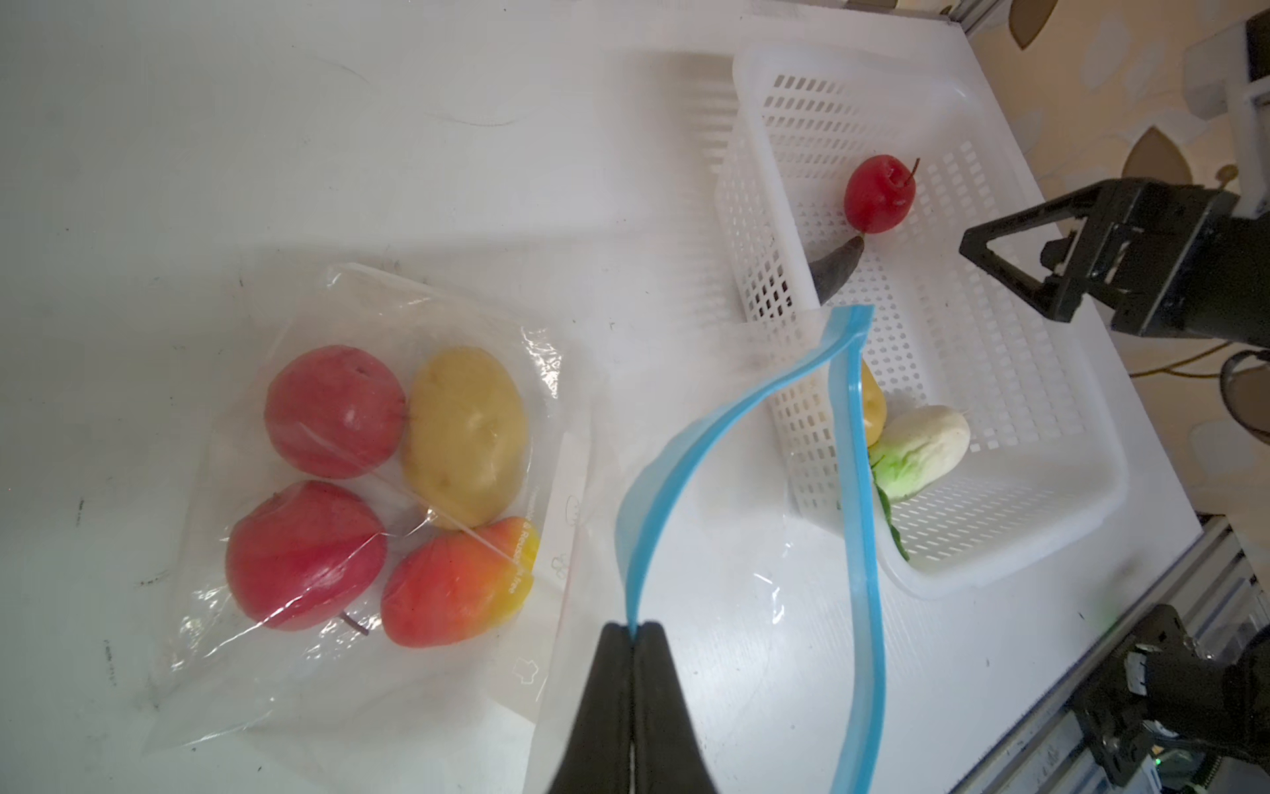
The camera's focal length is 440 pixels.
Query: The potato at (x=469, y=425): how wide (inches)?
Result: Roughly 2.4 inches
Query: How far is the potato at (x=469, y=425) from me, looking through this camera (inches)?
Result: Roughly 8.9 inches
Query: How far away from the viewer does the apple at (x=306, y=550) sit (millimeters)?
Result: Roughly 187 millimeters
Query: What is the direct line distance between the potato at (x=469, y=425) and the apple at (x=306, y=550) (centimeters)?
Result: Roughly 8.2 centimeters
